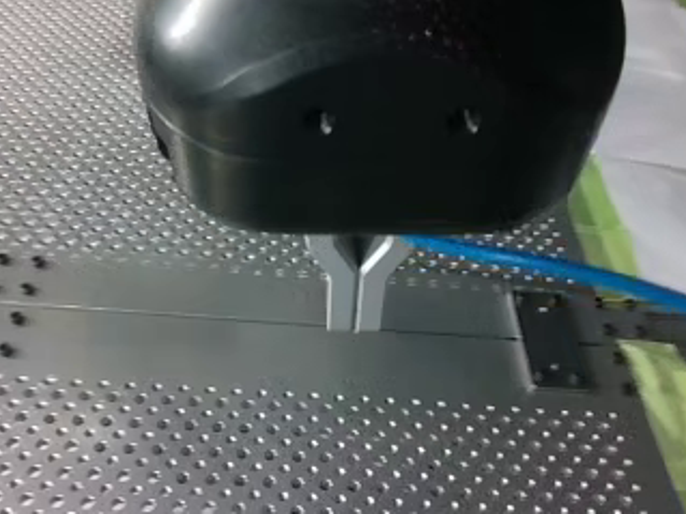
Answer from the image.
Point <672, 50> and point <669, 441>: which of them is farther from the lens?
point <672, 50>
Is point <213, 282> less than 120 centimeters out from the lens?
yes
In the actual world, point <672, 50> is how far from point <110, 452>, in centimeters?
94.4
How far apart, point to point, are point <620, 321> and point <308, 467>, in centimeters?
31.9
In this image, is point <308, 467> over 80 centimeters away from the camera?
no
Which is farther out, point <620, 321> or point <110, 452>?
point <620, 321>
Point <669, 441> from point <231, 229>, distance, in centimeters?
40.9
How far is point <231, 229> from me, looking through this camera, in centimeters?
61.1
